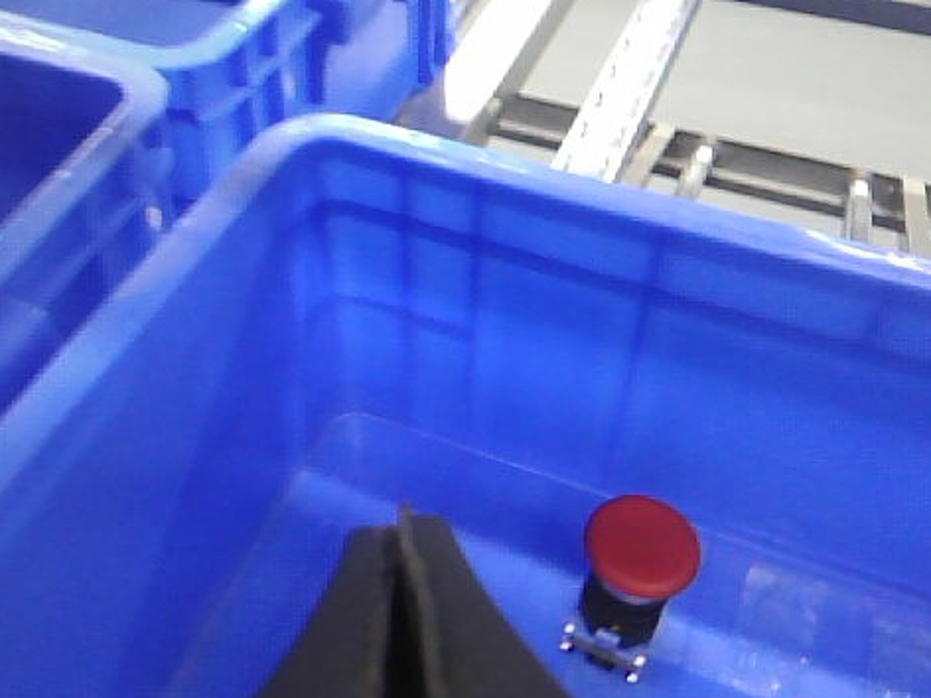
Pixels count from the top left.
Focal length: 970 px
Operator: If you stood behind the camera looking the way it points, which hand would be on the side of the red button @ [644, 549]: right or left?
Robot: right
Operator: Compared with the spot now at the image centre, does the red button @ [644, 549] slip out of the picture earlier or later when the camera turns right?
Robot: later
